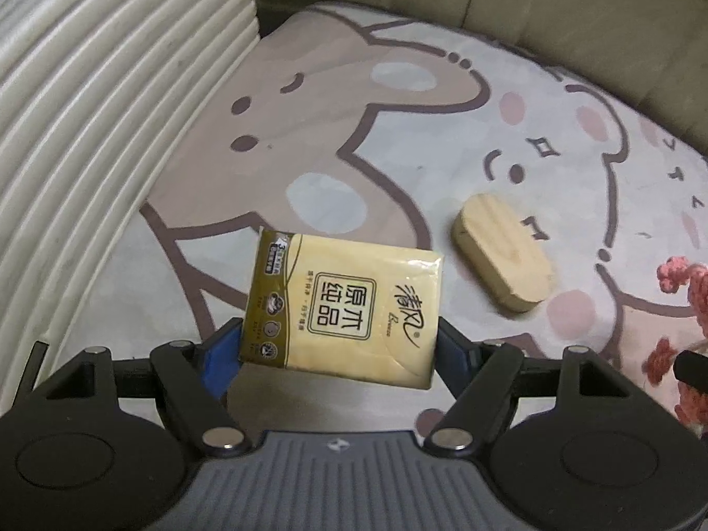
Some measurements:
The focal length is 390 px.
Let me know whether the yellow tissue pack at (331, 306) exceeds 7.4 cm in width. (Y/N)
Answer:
N
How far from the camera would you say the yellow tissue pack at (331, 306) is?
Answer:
13.5 cm
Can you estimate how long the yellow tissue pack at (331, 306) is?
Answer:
6.8 cm
